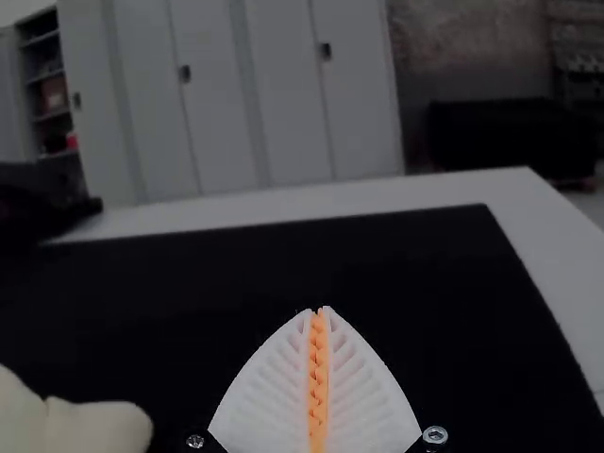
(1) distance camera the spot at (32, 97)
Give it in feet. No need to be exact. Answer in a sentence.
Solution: The camera is separated from the spot at (32, 97) by 13 feet.
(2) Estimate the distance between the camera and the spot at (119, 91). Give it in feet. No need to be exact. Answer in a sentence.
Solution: Relative to the camera, the spot at (119, 91) sits at a depth of 12 feet.
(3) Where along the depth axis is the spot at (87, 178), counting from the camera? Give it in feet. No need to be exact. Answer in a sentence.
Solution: As far as I can tell, the spot at (87, 178) is 11 feet from the camera.
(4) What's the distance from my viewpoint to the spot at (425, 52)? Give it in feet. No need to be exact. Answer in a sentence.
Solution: Seen from the camera, the spot at (425, 52) lies at a depth of 12 feet.
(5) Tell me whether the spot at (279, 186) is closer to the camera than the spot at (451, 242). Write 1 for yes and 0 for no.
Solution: 0
